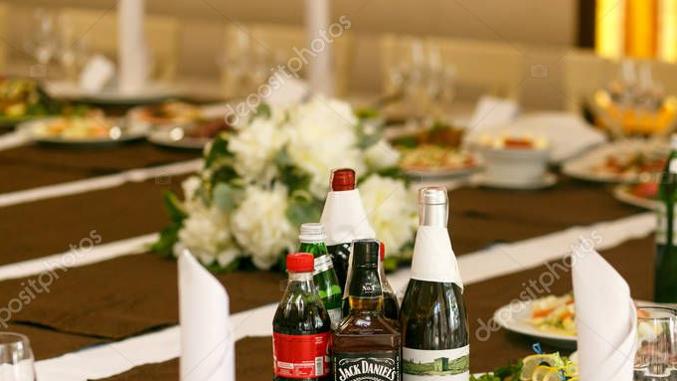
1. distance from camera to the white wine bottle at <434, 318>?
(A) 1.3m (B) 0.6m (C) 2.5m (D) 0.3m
(C)
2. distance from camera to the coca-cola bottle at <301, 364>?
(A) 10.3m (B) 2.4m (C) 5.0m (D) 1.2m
(B)
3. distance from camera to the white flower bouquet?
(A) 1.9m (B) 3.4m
(B)
